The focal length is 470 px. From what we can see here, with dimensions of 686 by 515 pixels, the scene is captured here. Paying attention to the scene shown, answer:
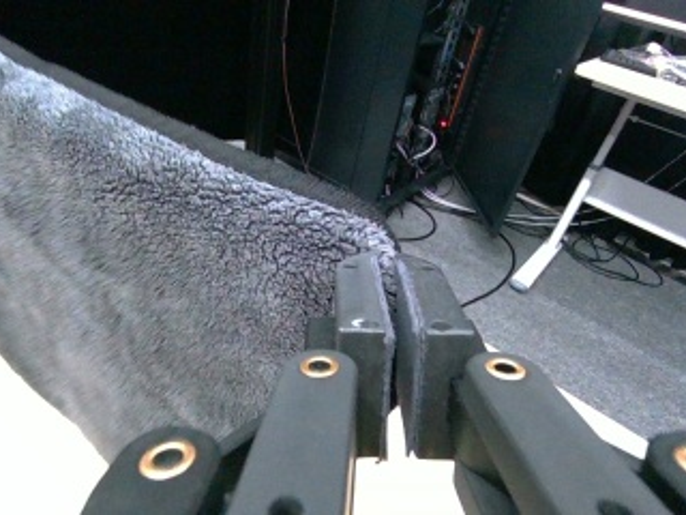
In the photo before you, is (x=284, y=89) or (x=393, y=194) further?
(x=393, y=194)

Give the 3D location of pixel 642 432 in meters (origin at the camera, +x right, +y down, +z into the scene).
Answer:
(0.838, 0.490, 1.306)

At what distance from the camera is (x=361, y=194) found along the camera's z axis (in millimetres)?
1835

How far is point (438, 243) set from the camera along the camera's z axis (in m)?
1.902

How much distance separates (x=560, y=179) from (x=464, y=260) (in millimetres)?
684

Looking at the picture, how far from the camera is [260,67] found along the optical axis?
5.091 feet

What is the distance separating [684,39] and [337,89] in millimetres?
1087

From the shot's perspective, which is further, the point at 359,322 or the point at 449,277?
the point at 449,277

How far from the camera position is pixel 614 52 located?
1.390m

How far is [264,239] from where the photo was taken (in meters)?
0.115

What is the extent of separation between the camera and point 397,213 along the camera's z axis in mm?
2032

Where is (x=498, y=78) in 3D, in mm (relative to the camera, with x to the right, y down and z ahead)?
(606, -699, 1817)

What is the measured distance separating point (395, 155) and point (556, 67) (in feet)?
2.027

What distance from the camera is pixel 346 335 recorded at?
73 mm

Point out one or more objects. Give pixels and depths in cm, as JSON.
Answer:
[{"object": "cloth", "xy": [97, 280], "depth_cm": 16.9}]

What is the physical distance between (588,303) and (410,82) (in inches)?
41.09

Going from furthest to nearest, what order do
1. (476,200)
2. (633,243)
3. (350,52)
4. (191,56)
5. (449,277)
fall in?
(633,243)
(476,200)
(449,277)
(350,52)
(191,56)

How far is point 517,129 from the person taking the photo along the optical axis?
5.433 feet
